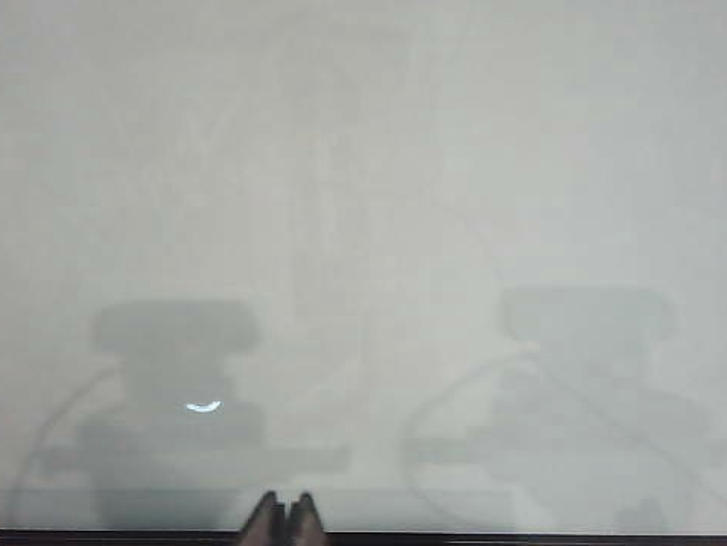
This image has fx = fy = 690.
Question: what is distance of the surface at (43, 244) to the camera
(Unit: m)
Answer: Estimated at 0.342 metres.

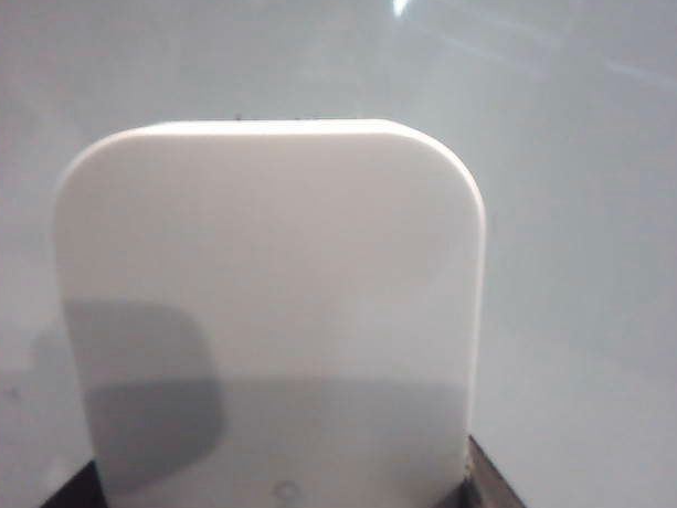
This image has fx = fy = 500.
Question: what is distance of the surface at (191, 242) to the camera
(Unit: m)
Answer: Estimated at 0.078 metres.

